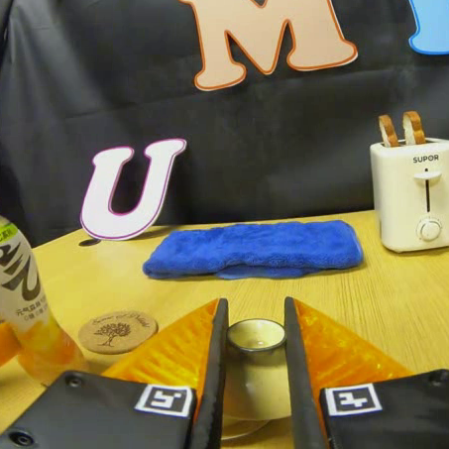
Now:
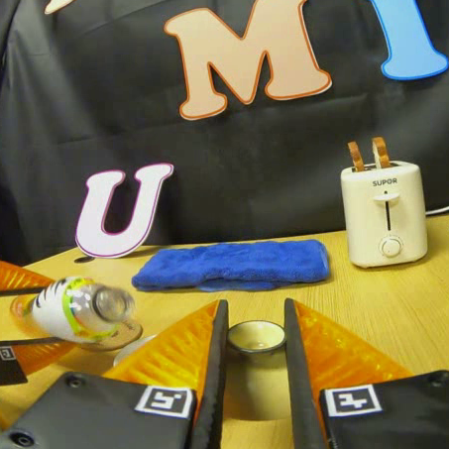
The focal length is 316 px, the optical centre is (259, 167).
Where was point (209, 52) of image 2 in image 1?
[226, 19]
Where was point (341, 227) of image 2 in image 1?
[369, 207]
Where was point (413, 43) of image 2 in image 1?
[441, 18]
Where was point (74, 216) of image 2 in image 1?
[80, 195]
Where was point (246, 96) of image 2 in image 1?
[266, 66]
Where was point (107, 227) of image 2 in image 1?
[115, 207]
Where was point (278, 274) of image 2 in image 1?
[307, 259]
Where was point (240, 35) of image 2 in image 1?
[260, 3]
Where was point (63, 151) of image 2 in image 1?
[69, 126]
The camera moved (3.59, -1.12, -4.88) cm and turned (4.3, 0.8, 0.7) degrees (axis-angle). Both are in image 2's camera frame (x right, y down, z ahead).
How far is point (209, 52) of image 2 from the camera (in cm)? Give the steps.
Match in image 1: (226, 19)
Lens distortion: too large to triangulate
Depth ~ 80.5 cm
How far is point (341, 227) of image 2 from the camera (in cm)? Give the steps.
Match in image 1: (369, 207)
Lens distortion: too large to triangulate
Depth ~ 78.1 cm
